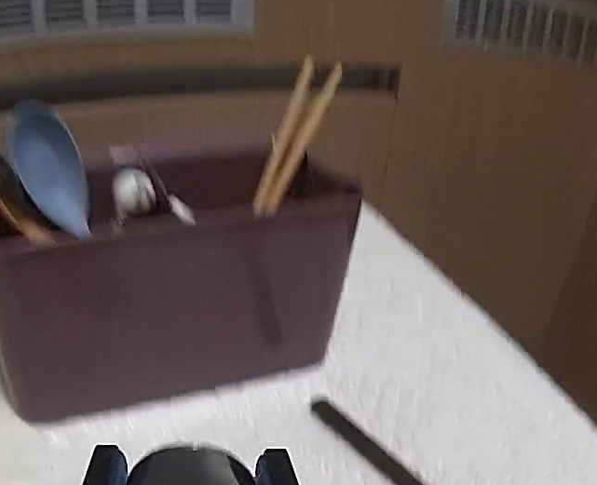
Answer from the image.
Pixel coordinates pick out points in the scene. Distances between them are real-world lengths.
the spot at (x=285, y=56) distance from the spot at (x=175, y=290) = 279 millimeters.
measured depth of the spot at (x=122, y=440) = 255 millimeters.
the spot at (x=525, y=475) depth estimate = 273 millimeters.
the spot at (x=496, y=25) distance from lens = 546 millimeters.
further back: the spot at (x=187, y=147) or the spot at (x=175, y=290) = The spot at (x=187, y=147).
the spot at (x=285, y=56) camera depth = 462 millimeters.
